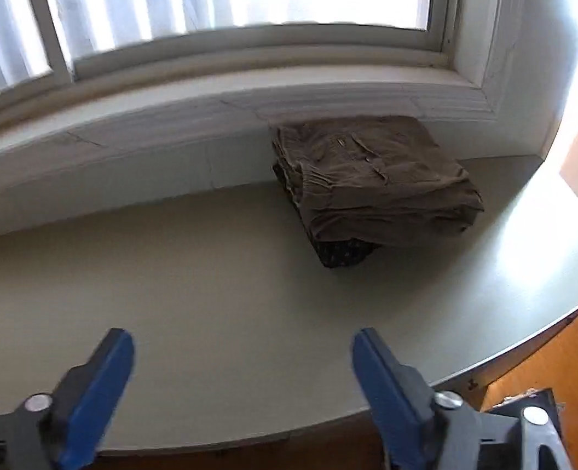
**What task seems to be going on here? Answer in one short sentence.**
It looks like the gripper is being used to fold or handle clothing on a table.

**What distance separates the dark folded garment at (x=344, y=251) from the camera?**
~42.7cm

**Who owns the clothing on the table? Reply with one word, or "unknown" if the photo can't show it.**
Unknown

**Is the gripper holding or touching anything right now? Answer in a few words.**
No, nothing

**what is distance between the folded brown pants at (x=374, y=179) and the dark folded garment at (x=344, y=251)**
~10.2cm

